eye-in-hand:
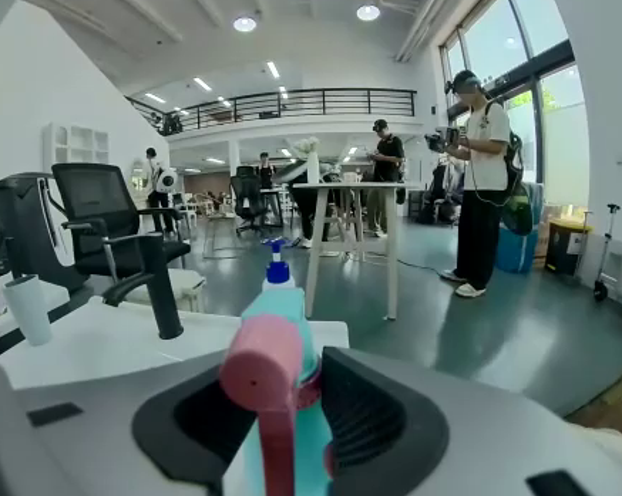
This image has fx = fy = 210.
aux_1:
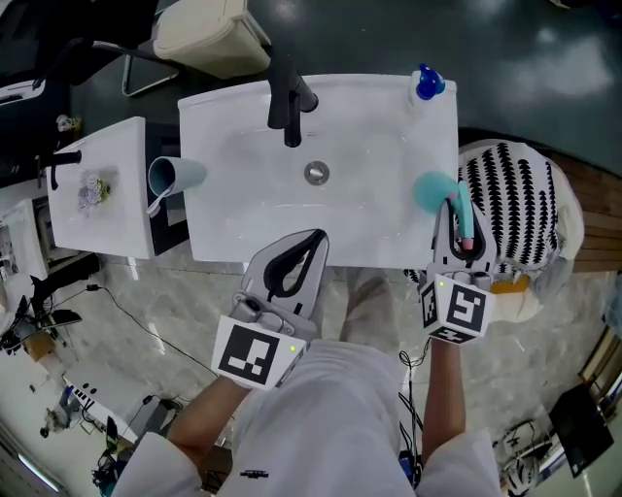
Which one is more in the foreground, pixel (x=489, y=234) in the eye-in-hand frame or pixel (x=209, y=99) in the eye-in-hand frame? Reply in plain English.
Checking pixel (x=489, y=234) in the eye-in-hand frame against pixel (x=209, y=99) in the eye-in-hand frame, the one with less depth is pixel (x=489, y=234) in the eye-in-hand frame.
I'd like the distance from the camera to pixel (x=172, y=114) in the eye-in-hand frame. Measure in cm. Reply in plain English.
The camera depth at pixel (x=172, y=114) in the eye-in-hand frame is 490 centimeters.
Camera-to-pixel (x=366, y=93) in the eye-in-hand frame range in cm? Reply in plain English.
The camera is separated from pixel (x=366, y=93) in the eye-in-hand frame by 473 centimeters.
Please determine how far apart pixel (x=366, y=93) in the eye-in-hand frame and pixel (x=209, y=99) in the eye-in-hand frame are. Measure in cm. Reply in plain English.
The distance from pixel (x=366, y=93) in the eye-in-hand frame to pixel (x=209, y=99) in the eye-in-hand frame is 427 centimeters.
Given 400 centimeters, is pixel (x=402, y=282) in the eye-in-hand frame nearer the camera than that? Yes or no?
yes
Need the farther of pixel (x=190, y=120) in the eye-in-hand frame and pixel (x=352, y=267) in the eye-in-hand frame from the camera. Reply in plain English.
Comparing pixel (x=190, y=120) in the eye-in-hand frame with pixel (x=352, y=267) in the eye-in-hand frame, the object at greater depth is pixel (x=190, y=120) in the eye-in-hand frame.
